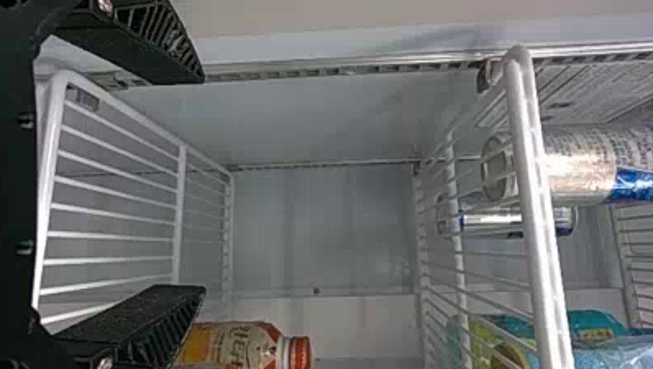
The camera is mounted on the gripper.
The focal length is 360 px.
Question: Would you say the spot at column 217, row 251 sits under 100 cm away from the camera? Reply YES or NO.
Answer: YES

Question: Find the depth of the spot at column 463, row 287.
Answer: It's roughly 32.7 cm from the lens.

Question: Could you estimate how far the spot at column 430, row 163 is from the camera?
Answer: It's about 44.7 cm away.

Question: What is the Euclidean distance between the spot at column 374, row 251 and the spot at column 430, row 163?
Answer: Best guess: 16.1 cm.

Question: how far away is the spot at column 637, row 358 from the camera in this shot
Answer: Approximately 21.9 cm.

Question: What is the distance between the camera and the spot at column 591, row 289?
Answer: 48.2 cm or so.

